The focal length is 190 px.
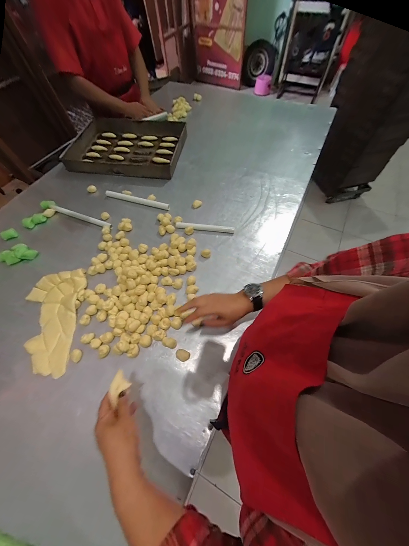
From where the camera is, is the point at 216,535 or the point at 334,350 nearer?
the point at 334,350

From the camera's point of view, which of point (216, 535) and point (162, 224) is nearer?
point (216, 535)

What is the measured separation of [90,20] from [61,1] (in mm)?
194

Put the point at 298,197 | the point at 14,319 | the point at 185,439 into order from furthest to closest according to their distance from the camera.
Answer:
the point at 298,197, the point at 14,319, the point at 185,439

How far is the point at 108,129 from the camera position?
1022 mm

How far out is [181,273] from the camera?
0.597 metres

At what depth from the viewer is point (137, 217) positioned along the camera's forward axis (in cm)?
73.4

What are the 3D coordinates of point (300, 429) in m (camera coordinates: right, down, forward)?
(0.075, 0.122, 0.146)

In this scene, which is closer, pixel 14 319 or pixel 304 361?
pixel 304 361

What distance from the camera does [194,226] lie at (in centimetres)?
67.3

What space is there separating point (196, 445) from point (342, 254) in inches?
18.65

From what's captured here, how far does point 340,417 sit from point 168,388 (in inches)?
15.83

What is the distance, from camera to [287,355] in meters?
0.221

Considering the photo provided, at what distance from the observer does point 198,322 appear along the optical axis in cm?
40.6

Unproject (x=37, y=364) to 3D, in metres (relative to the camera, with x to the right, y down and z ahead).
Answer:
(-0.432, 0.238, 0.488)

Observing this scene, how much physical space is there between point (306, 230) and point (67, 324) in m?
1.830

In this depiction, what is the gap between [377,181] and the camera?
1.891 meters

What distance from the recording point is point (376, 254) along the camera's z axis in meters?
0.232

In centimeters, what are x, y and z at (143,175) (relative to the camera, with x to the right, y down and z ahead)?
(-27.0, -43.1, 83.5)

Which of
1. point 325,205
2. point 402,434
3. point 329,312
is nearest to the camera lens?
point 402,434

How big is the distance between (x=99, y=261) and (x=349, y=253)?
0.660 metres

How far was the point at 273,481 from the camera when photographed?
0.579 ft

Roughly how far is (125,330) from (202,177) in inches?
25.77
